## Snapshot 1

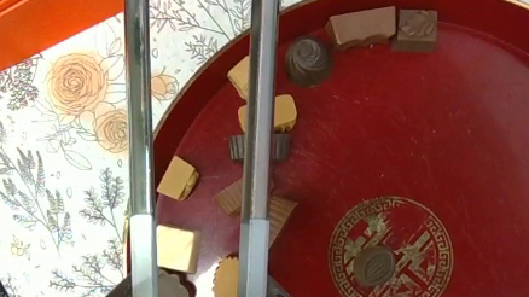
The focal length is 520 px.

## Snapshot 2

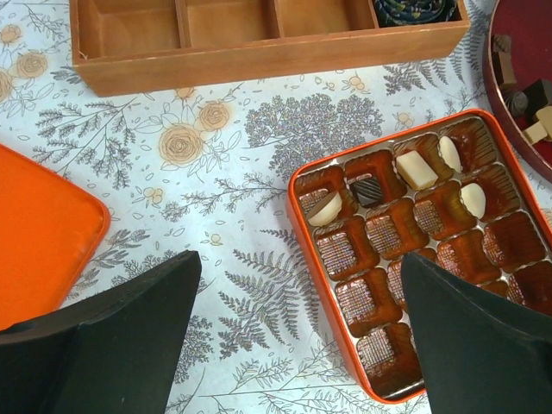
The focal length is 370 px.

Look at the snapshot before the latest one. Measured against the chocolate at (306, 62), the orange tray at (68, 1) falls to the left in the image.
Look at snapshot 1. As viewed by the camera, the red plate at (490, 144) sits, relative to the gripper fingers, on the right.
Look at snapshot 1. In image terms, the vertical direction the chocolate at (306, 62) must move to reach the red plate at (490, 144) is down.
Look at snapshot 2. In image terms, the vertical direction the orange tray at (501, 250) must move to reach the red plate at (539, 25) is up.
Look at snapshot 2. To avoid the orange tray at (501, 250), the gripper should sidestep left.
